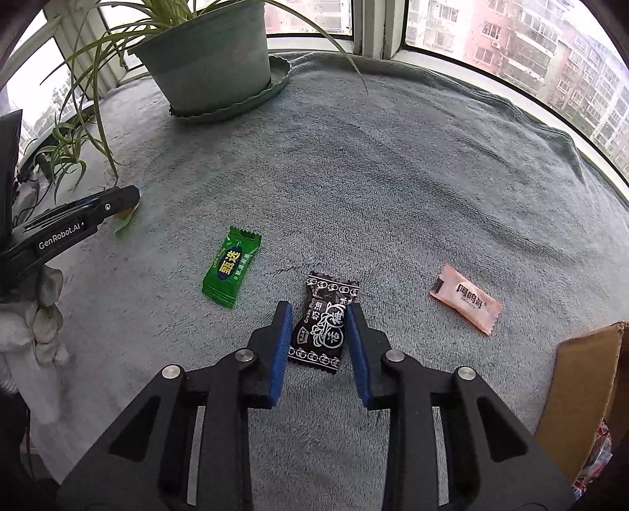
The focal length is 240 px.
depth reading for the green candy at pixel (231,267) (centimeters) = 13.8
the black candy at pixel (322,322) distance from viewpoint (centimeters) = 12.0
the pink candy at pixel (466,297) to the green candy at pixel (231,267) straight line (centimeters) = 14.0
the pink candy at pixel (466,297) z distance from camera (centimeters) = 12.0
